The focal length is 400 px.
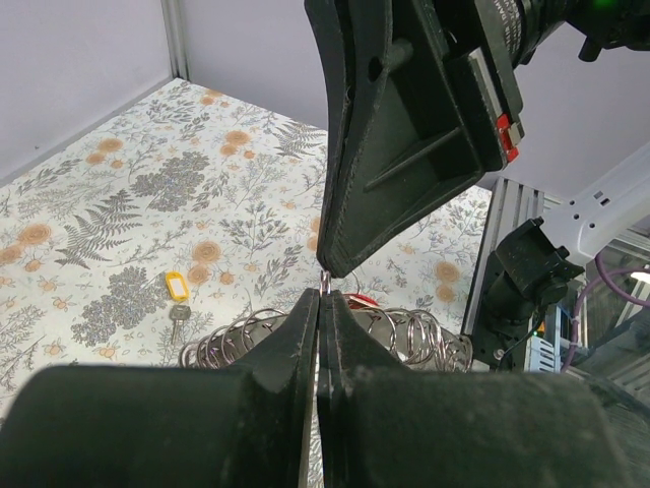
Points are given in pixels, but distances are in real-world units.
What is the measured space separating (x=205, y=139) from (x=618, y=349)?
74.2cm

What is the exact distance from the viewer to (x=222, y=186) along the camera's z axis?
65.4 centimetres

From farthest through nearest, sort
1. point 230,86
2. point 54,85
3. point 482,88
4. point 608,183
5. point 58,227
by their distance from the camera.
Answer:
point 230,86
point 54,85
point 58,227
point 608,183
point 482,88

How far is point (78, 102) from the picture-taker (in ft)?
2.295

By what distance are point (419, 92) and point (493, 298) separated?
0.440m

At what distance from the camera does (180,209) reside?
0.609 m

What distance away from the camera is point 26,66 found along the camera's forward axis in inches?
23.46

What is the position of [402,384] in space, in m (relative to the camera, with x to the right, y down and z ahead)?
(0.006, 0.011, 0.033)

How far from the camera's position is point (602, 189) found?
0.415 meters

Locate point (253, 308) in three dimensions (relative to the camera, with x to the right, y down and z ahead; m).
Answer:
(-0.096, 0.077, 0.515)

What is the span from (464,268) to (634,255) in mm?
353

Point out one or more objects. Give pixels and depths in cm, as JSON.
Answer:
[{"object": "yellow-headed key", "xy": [177, 290], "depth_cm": 51.1}]

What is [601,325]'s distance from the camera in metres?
0.572

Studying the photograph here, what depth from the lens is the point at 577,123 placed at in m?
0.660

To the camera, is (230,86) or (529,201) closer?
(529,201)

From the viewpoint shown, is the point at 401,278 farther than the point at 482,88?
Yes

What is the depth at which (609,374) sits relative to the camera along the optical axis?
52.1 centimetres

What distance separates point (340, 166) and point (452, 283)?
473mm
